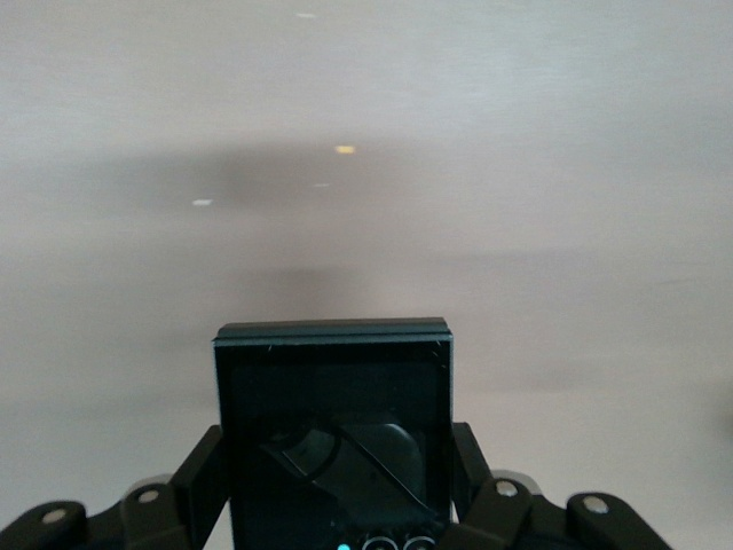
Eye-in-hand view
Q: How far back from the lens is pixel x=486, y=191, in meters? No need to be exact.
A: 0.23 meters.
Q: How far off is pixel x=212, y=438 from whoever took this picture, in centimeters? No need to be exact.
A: 14 centimeters.
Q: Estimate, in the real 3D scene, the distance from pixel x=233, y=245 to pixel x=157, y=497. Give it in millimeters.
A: 152 millimeters.
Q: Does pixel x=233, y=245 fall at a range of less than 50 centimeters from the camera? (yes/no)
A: Yes.
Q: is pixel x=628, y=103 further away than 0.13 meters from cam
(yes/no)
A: Yes.
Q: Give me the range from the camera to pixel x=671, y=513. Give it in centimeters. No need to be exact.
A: 30 centimeters.
